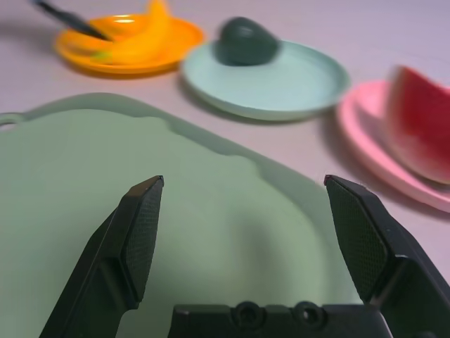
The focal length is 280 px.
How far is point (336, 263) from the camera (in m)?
0.179
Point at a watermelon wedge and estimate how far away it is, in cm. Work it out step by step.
Position in the image: (416, 122)
Edge pixels: (416, 72), (416, 172)
Size in the image = 172 − 72 = 100 px
Actual size ≈ 8.4 cm
Depth = focal length × actual size / size in the image = 280 × 8.4 / 100 = 23.5 cm
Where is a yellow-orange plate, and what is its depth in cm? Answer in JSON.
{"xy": [77, 47], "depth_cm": 36.8}
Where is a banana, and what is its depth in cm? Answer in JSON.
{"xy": [141, 47], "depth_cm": 35.8}
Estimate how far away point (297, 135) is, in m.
0.274
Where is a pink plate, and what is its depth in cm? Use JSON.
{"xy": [360, 110], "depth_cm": 28.8}
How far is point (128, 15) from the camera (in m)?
0.439
